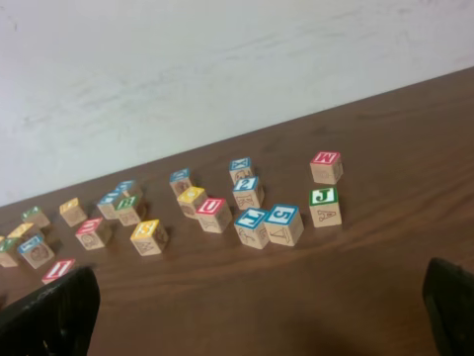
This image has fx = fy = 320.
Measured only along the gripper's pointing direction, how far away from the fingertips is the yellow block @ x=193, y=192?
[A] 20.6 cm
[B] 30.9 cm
B
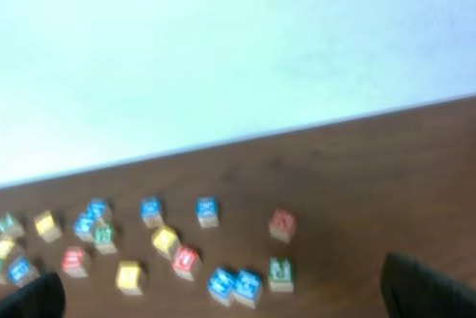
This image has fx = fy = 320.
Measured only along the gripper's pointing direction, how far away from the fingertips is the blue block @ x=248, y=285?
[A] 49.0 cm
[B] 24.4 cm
B
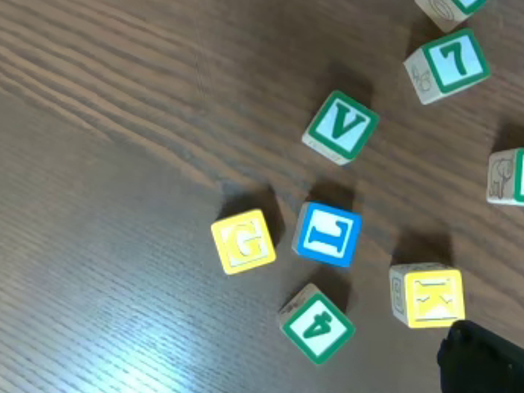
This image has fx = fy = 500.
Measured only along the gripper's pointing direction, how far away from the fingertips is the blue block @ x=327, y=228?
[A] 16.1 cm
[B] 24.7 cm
A
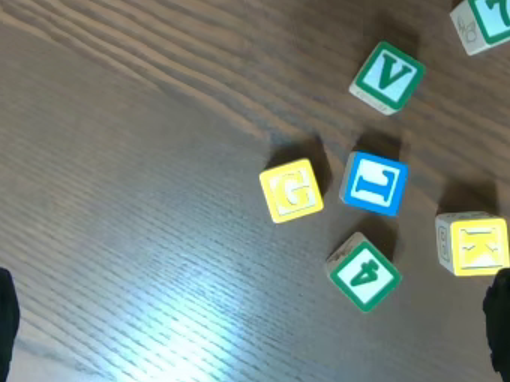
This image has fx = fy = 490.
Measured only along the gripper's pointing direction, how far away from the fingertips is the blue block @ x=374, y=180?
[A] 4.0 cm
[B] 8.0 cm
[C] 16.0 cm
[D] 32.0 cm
C
